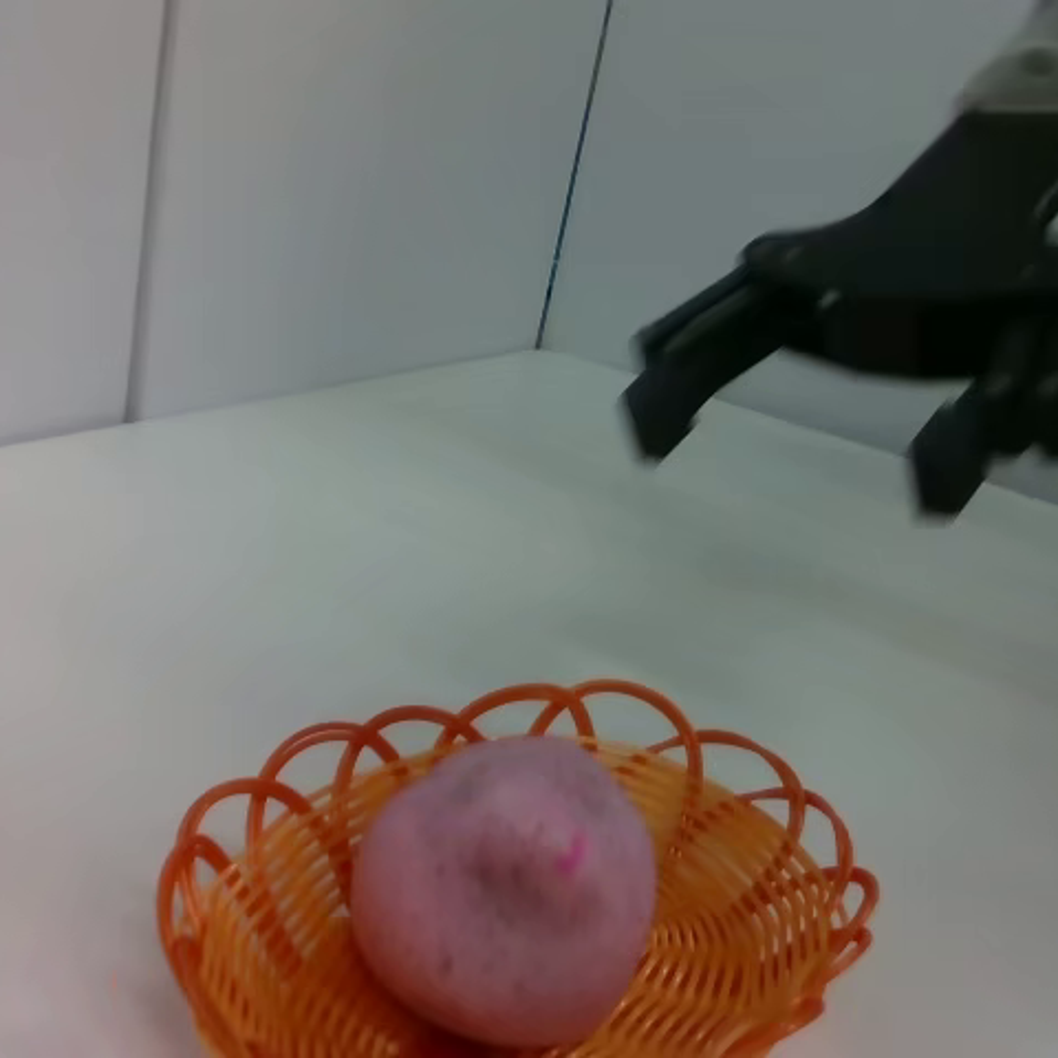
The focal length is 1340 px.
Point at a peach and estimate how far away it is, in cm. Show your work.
Location: (501, 889)
Endpoints: (351, 892), (655, 892)
Size in the image = 655 - 351 = 304 px
Actual size: about 6.2 cm
Distance = focal length * actual size / size in the image = 1340 * 6.2 / 304 = 27.3 cm
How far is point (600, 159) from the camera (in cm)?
82.1
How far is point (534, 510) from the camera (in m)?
0.585
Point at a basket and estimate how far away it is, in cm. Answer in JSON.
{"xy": [761, 937], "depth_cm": 30.7}
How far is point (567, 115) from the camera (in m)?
0.795
